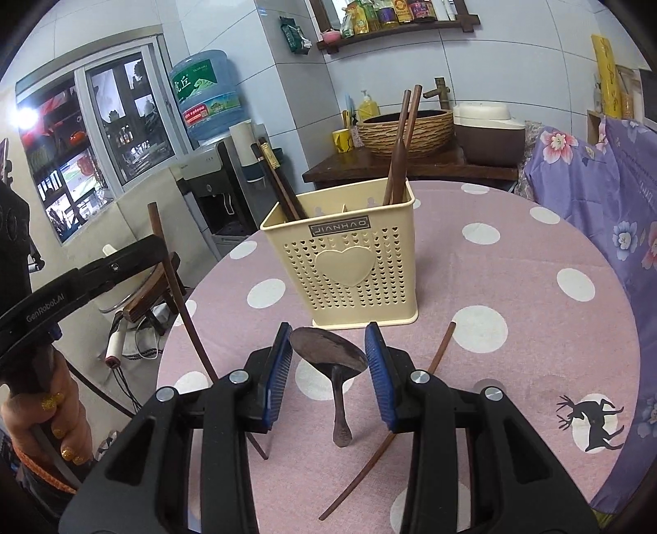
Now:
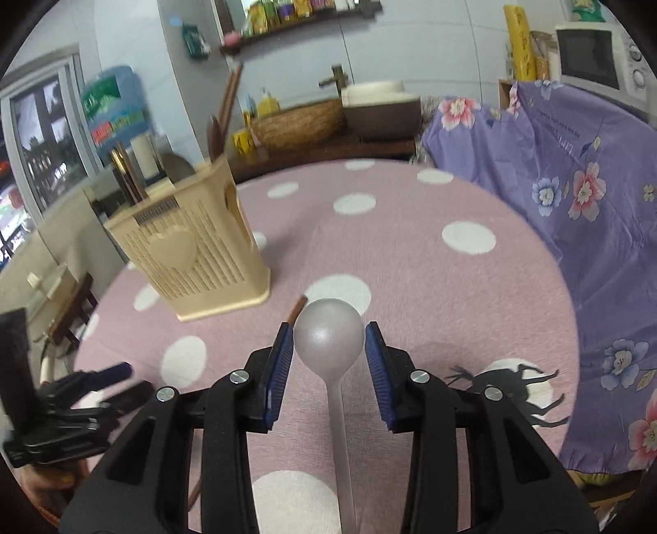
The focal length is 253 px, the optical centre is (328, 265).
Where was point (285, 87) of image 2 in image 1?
[386, 92]
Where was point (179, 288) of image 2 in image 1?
[331, 300]
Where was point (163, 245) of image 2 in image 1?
[334, 259]
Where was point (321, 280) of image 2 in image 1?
[466, 308]
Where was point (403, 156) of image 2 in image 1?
[505, 182]
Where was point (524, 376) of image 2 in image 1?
[604, 408]
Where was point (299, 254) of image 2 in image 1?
[439, 278]
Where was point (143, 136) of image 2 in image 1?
[244, 123]
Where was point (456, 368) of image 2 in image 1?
[564, 397]
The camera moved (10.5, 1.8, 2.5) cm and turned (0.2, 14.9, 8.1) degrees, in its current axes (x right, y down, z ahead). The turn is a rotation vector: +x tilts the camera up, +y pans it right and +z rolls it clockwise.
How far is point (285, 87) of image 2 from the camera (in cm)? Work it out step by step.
Match in image 1: (386, 92)
Lens distortion: too large to triangulate
Depth by eye: about 98.0 cm
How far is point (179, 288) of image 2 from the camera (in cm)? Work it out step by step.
Match in image 1: (331, 300)
Lens distortion: too large to triangulate
Depth by eye: about 25.0 cm
